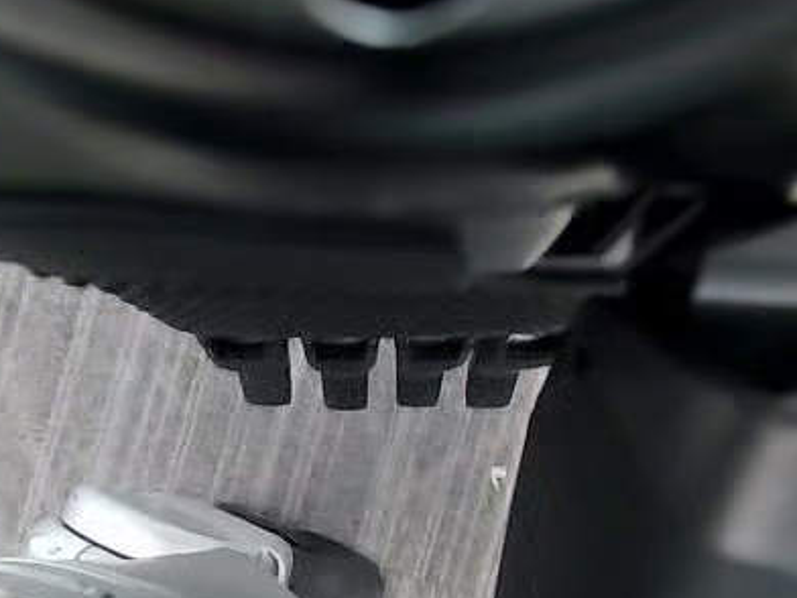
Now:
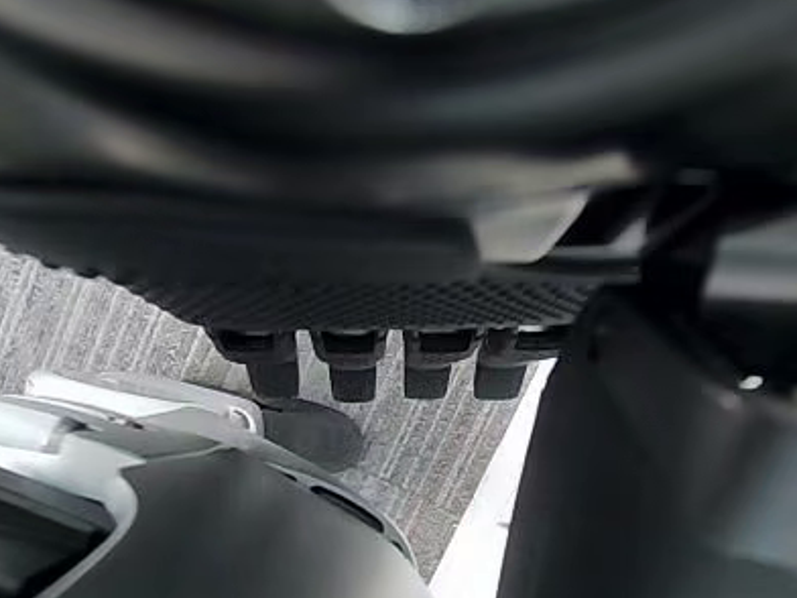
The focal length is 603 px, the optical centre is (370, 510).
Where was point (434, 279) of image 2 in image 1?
on the gripper
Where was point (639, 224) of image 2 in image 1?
on the gripper
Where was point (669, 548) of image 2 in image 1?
on the gripper
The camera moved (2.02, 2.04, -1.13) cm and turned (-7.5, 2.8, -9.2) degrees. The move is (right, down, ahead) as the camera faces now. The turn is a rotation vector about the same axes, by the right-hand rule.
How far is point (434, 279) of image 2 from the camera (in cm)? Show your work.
Match in image 1: it moves with the camera, so can't triangulate
Depth by eye ≈ 6.7 cm
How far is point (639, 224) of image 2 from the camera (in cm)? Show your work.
Match in image 1: it moves with the camera, so can't triangulate
Depth by eye ≈ 5.5 cm
